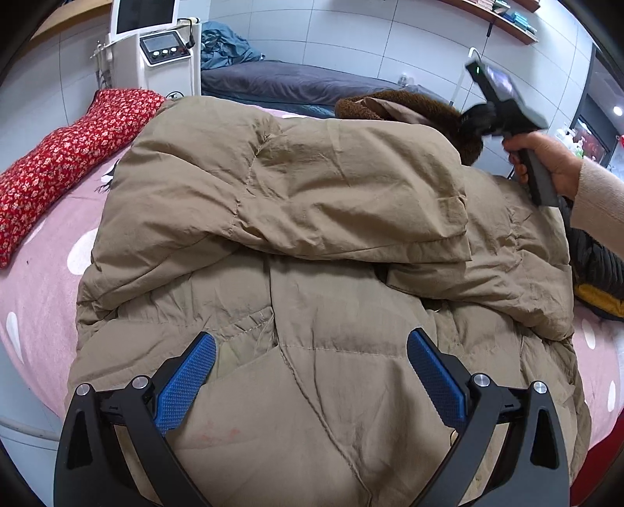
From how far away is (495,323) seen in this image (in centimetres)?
14.3

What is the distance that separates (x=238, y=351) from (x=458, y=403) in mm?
100

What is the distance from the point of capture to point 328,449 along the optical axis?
8.7 centimetres

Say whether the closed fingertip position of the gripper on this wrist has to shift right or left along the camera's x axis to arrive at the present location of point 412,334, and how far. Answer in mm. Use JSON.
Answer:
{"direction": "right", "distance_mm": 46}

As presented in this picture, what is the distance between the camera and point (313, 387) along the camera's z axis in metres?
0.104

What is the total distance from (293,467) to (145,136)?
0.759 ft

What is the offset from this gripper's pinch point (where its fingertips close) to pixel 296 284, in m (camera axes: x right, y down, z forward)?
(-0.008, -0.023, 0.003)

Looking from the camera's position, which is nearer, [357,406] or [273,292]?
[357,406]

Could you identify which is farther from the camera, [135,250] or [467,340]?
[467,340]

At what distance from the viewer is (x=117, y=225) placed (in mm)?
113

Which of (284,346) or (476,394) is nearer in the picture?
(476,394)

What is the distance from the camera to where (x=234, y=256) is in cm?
14.0

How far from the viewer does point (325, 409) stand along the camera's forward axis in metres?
0.098

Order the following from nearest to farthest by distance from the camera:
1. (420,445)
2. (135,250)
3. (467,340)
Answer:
(420,445) → (135,250) → (467,340)

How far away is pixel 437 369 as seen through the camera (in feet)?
0.245

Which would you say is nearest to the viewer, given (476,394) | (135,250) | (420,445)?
(476,394)

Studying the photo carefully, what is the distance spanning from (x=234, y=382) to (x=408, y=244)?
119mm

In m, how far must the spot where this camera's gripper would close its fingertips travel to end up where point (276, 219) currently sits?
0.062

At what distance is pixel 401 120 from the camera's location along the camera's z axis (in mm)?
337

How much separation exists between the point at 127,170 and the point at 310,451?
0.691 ft

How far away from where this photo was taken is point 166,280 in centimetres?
12.1

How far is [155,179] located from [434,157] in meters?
0.174

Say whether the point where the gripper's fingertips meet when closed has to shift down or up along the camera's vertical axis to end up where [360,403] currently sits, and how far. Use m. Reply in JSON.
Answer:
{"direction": "down", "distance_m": 0.034}

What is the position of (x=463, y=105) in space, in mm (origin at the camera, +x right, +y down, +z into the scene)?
(935, -970, 1024)

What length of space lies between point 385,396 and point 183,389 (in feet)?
0.306

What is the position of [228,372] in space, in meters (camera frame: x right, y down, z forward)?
(-0.041, 0.054, 0.105)

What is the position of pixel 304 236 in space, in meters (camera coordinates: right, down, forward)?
(-0.004, -0.014, 0.132)
